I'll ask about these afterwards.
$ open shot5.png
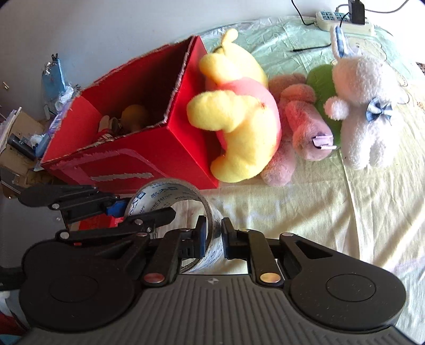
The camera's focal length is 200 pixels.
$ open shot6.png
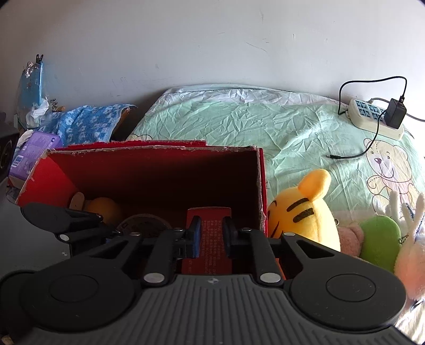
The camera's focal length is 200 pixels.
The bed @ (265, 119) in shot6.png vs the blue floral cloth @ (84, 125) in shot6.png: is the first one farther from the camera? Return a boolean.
False

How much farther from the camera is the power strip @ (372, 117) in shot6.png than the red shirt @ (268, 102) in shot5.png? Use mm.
181

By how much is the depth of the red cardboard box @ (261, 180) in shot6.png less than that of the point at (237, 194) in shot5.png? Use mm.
101

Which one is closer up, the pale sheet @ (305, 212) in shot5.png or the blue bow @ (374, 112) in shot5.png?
blue bow

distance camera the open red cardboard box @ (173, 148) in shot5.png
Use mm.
199

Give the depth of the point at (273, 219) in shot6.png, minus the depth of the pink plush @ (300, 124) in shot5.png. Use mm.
-28

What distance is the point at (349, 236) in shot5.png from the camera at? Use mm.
180

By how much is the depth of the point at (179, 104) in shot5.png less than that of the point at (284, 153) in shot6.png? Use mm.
157

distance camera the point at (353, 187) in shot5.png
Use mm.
204

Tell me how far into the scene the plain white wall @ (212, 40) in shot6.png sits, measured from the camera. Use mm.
422

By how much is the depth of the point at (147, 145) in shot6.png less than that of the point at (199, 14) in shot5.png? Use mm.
307

